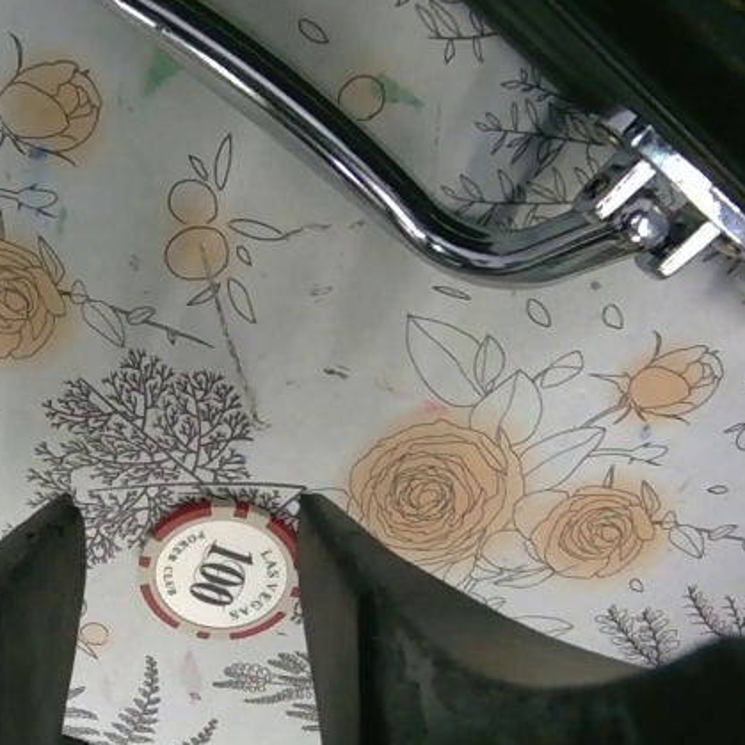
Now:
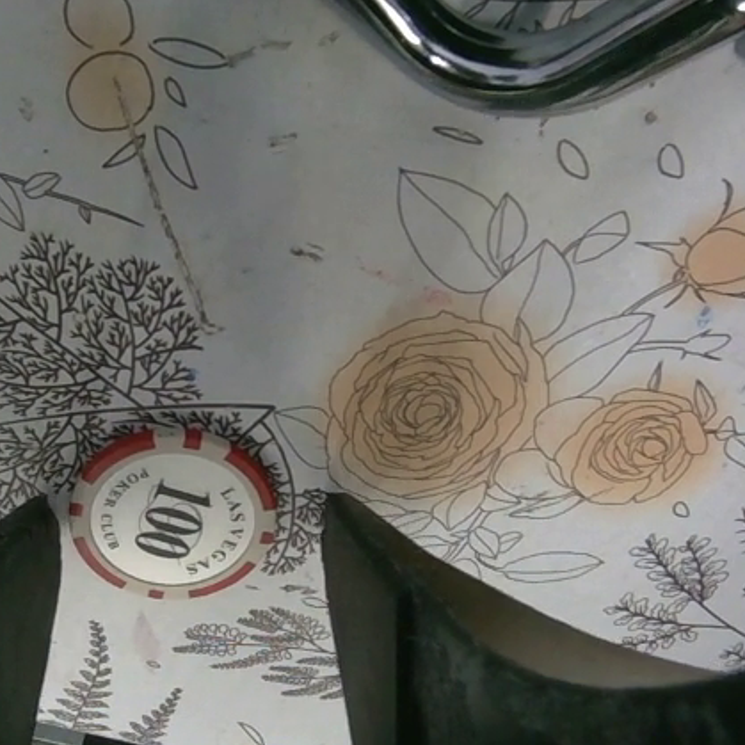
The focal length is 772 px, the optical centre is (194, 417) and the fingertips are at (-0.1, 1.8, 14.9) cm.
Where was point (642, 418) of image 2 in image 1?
[600, 509]
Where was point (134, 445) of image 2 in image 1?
[194, 512]
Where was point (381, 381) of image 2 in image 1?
[391, 471]
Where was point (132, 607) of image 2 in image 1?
[182, 645]
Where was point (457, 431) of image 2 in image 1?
[451, 512]
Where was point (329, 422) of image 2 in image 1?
[349, 501]
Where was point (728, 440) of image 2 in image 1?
[671, 529]
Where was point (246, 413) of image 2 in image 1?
[284, 491]
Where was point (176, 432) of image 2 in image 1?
[229, 504]
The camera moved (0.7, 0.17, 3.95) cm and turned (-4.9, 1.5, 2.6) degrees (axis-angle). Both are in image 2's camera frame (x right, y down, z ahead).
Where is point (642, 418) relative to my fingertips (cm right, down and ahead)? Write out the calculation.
Same point in image 1: (600, 509)
Lens distortion: small
With the camera's turn undone = (600, 509) rotated by (4.9, -1.5, -2.6) degrees = (575, 424)
Shift in x = 575 - 642 = -67 px
Pixels from centre = 575 - 194 = 381 px
Depth = (focal length × move right - pixels from centre × move ahead) / shift = (772 × 0.7 - 381 × 3.95) / (-67) = (540.4 - 1504.95) / (-67) = -964.55 / (-67) = 14.4 cm
Right of the camera = (x - centre x) × depth / focal length = (642 - 194) × 14.4 / 772 = 8.4 cm
Down from the camera = (y - centre y) × depth / focal length = (418 - 417) × 14.4 / 772 = 0.0 cm
Offset = (right, down, depth) - fingertips = (8.4, 0.0, 14.4) - (-0.1, 1.8, 14.9) = (8.5, -1.8, -0.5) cm
Would closing now pinch that exact spot? no
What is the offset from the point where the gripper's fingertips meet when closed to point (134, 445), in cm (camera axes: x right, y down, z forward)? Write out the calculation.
Same point in image 1: (194, 512)
Lens distortion: small
With the camera's turn undone = (194, 512) rotated by (4.9, -1.5, -2.6) degrees = (177, 446)
Shift in x = 177 - 134 = 43 px
Pixels from centre = 177 - 194 = -17 px
Depth = (focal length × move right - pixels from centre × move ahead) / shift = (772 × 0.7 - (-17) × 3.95) / 43 = (540.4 - (-67.15)) / 43 = 607.55 / 43 = 14.1 cm
Right of the camera = (x - centre x) × depth / focal length = (134 - 194) × 14.1 / 772 = -1.1 cm
Down from the camera = (y - centre y) × depth / focal length = (445 - 417) × 14.1 / 772 = 0.5 cm
Offset = (right, down, depth) - fingertips = (-1.1, 0.5, 14.1) - (-0.1, 1.8, 14.9) = (-1.0, -1.3, -0.8) cm
Would closing now pinch that exact spot? maybe
